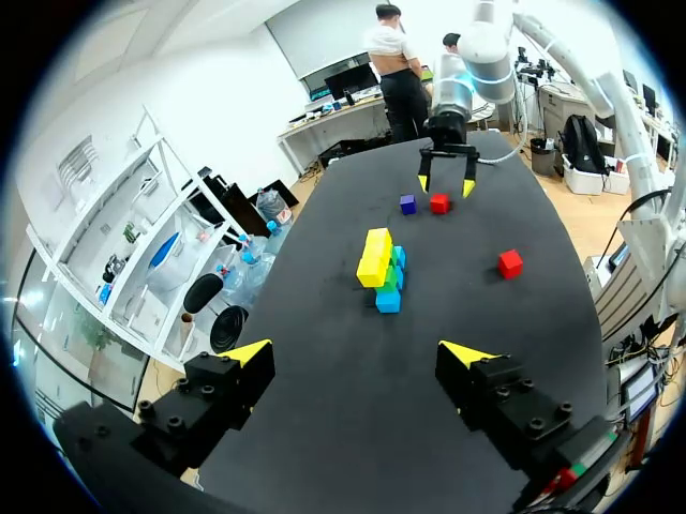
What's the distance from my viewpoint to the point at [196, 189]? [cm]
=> 146.4
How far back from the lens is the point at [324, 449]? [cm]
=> 23.6
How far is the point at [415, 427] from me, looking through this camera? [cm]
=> 22.1
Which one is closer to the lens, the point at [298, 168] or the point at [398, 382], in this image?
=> point at [398, 382]
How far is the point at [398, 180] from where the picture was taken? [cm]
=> 59.4
